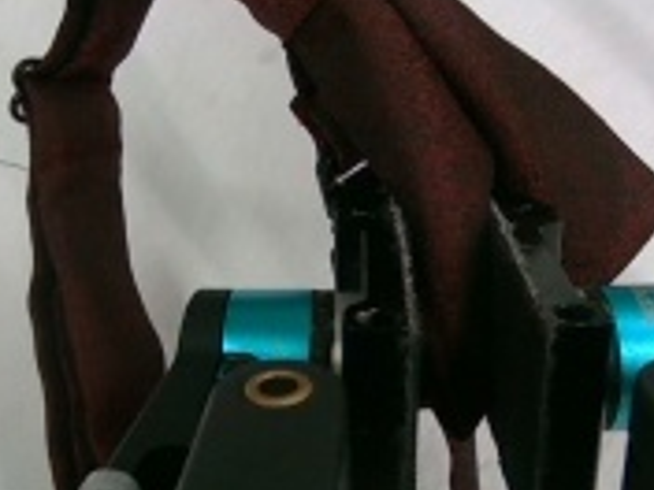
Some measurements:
Q1. how far away is point (154,16) from the camera in this shot
A1. Approximately 19.4cm.

Q2. Let me know the depth of point (261,187).
A2. Approximately 17.4cm.

Q3. What's the distance from my viewpoint to point (444,373)?
A3. Approximately 9.2cm.

